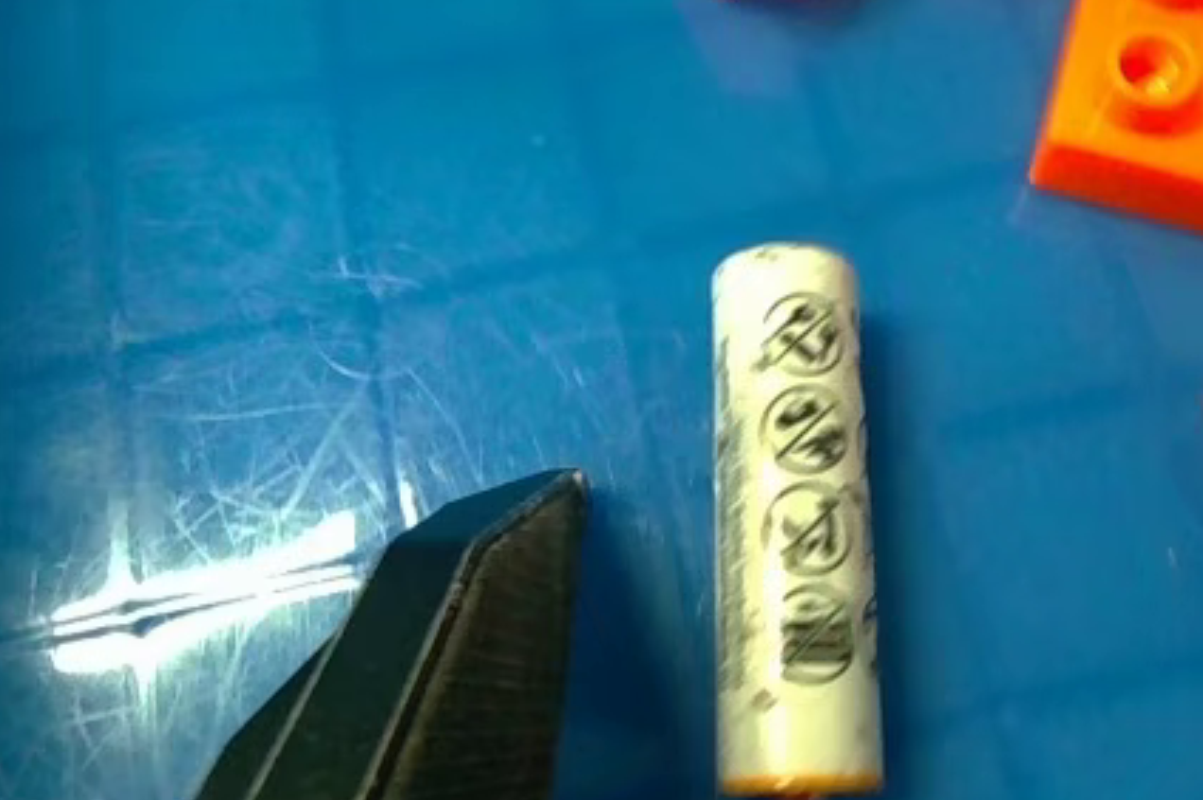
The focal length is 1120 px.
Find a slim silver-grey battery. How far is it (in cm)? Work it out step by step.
Position in the image: (798, 560)
Endpoints: (793, 245), (800, 798)
Size in the image = √((800 - 793)² + (798 - 245)²) = 553 px
Physical size ≈ 4.9 cm
Depth = focal length · physical size / size in the image = 1120 · 4.9 / 553 = 9.9 cm
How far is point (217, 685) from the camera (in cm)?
10.0
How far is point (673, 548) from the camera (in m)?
0.106
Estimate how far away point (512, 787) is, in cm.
7.6
